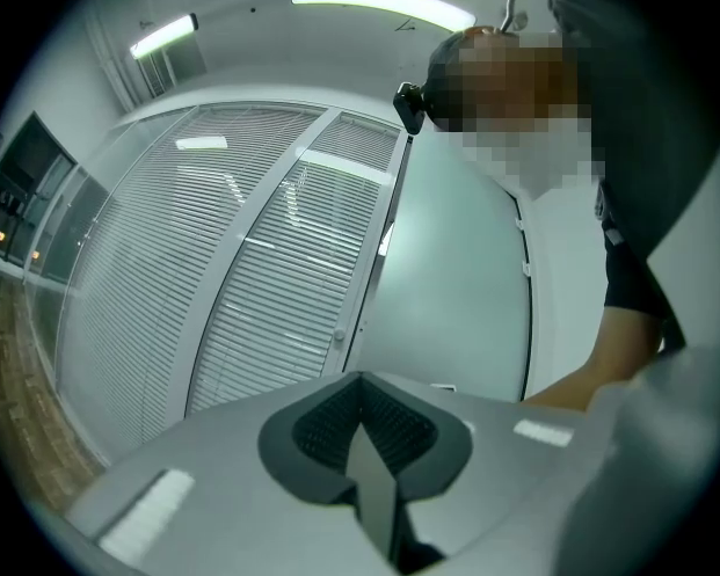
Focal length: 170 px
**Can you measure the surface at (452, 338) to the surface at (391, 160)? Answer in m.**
0.786

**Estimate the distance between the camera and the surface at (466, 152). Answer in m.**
0.848

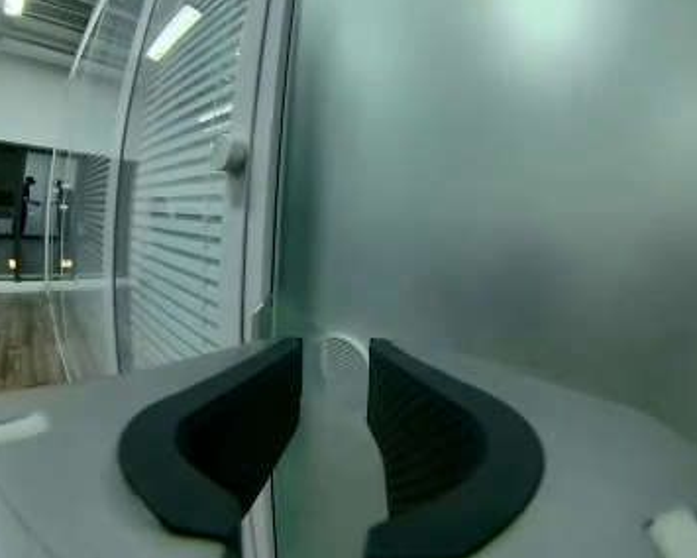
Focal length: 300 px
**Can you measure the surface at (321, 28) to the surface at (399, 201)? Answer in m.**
0.151

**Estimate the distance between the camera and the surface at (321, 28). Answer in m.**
0.171

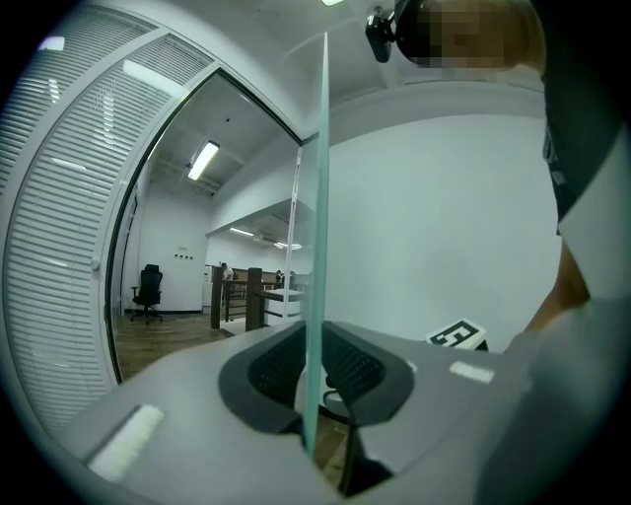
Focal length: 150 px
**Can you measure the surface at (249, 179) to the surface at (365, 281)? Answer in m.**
2.056

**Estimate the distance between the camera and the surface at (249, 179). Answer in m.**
1.930

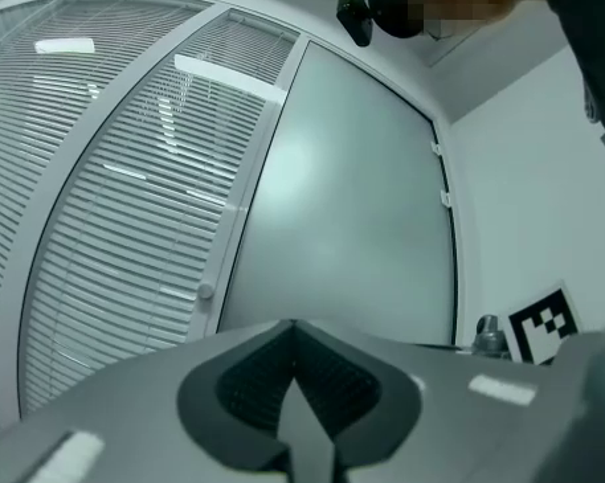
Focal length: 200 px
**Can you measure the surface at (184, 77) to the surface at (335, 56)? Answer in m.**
0.716

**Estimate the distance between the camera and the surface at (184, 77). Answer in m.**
0.400

